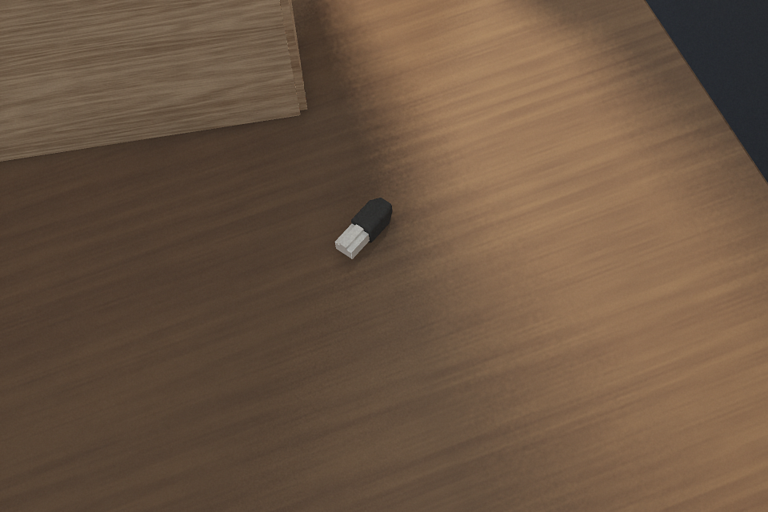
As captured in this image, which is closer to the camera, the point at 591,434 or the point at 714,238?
the point at 591,434

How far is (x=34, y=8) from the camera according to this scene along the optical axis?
637 millimetres

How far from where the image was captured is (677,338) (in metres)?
0.652

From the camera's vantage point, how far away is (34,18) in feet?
2.107

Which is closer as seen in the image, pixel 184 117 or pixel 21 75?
pixel 21 75

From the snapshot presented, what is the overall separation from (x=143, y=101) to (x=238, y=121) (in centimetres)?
5.7

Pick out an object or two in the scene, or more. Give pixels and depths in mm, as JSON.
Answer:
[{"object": "plug", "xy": [365, 226], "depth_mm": 682}]

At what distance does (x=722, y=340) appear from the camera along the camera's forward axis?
65.0 cm

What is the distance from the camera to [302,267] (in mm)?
688

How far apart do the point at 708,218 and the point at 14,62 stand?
1.240ft

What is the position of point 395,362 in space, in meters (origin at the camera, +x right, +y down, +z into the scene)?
(0.006, 0.055, 0.654)

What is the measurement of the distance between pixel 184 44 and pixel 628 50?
262 mm

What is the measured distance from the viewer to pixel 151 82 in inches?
27.42

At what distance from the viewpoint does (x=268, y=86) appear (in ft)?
2.342

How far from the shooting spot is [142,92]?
70.2 centimetres

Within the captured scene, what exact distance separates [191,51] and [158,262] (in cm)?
11.5

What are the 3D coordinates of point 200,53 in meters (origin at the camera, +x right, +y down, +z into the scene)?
(-0.098, -0.109, 0.682)

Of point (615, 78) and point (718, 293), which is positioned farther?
point (615, 78)
